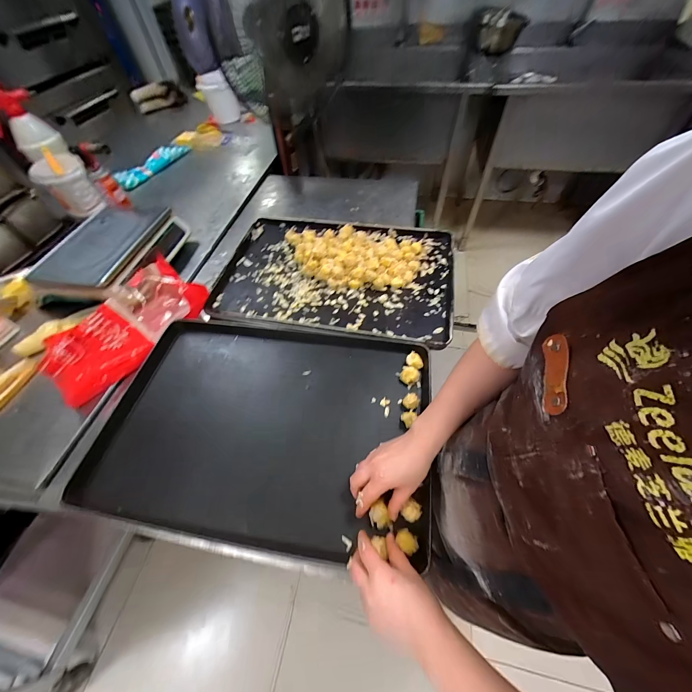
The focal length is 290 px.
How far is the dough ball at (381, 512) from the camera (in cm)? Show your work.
Edges: (375, 502), (383, 529)
Physical size ≈ 4.3 cm
Size in the image = √((383 - 375)² + (529 - 502)²) = 28 px
Depth = focal length · physical size / size in the image = 290 · 4.3 / 28 = 44.5 cm
